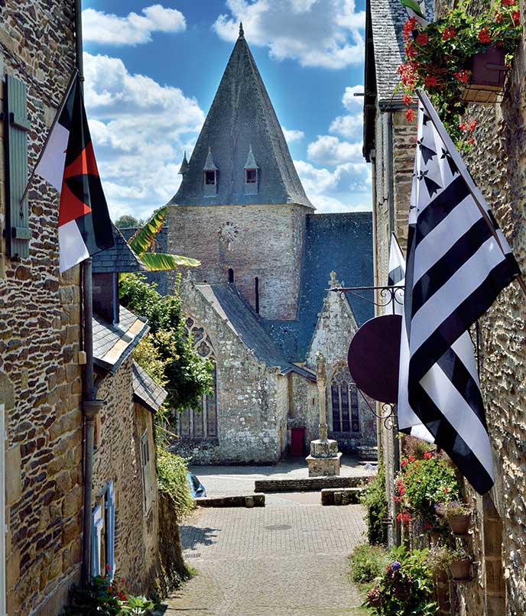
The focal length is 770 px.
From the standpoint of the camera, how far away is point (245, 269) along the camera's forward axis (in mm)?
35469

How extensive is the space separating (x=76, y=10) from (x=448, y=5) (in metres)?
4.20

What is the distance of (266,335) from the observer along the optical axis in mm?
33688

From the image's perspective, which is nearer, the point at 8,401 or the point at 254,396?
the point at 8,401

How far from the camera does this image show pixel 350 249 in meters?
35.9

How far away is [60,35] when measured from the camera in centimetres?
838

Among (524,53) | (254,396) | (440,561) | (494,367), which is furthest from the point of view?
(254,396)

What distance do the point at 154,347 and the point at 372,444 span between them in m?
13.8

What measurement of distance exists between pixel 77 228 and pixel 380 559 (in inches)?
409

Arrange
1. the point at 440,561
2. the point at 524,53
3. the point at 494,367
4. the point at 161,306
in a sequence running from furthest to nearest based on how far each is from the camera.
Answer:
the point at 161,306, the point at 440,561, the point at 494,367, the point at 524,53

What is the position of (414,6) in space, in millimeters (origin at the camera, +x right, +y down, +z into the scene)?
(1096, -2179, 5590)

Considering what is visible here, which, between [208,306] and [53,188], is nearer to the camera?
[53,188]

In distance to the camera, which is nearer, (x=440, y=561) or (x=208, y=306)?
(x=440, y=561)

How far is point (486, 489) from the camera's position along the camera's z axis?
5180 mm

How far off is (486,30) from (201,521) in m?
18.0

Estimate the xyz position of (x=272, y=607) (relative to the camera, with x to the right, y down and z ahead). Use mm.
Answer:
(163, 5112, 13180)

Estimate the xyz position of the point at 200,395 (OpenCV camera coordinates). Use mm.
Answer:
(-1782, 2503, 22125)

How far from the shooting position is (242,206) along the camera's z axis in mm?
35188

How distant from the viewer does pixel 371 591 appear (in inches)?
410

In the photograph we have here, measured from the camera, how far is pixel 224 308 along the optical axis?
104 ft

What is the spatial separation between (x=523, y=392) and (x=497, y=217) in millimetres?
1412

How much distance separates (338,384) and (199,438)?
6.28 meters

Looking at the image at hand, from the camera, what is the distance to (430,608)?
9711 millimetres
